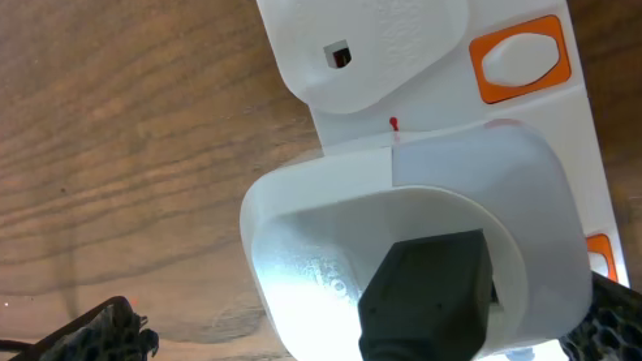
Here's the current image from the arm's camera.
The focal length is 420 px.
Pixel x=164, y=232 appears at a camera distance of 17.3 centimeters.
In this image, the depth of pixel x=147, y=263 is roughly 18.1 centimeters.
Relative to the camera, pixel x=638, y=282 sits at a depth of 12.0 centimeters.
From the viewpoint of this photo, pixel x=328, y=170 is 8.3 centimeters away.
